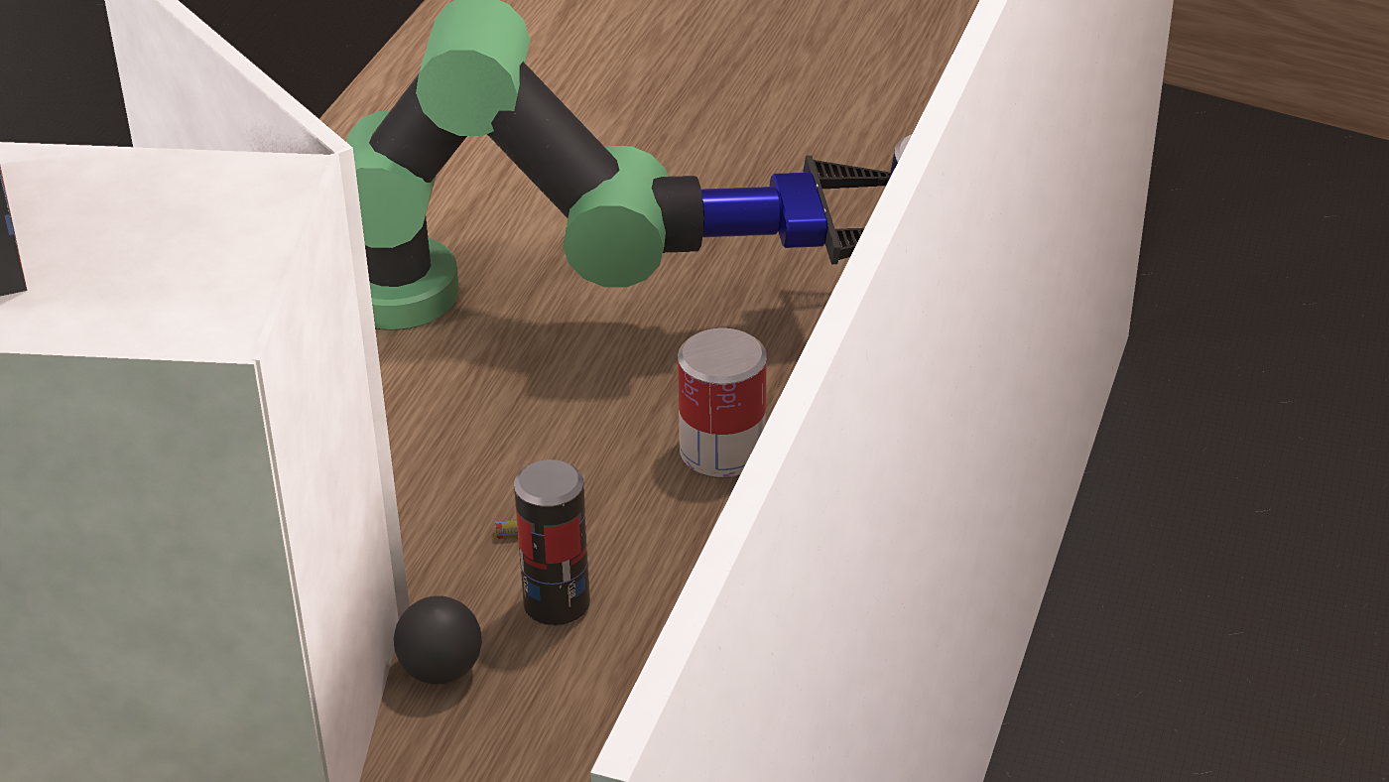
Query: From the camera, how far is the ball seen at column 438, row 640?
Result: around 1.71m
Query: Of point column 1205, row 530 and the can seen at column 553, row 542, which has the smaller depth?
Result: the can seen at column 553, row 542
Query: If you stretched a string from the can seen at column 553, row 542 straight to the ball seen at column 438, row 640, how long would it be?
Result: around 0.11m
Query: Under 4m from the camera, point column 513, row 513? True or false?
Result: true
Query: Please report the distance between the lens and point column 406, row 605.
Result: around 1.80m
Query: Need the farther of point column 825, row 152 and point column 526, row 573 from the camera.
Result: point column 825, row 152
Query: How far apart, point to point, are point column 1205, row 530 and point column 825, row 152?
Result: around 0.97m
